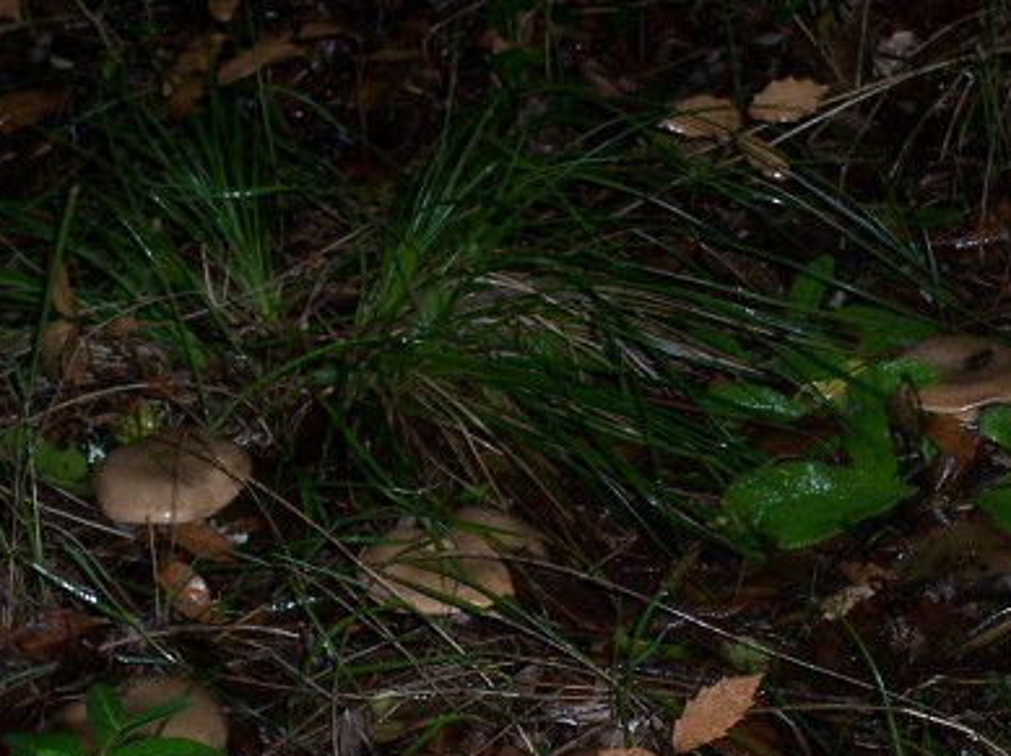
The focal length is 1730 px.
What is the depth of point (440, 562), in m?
3.48
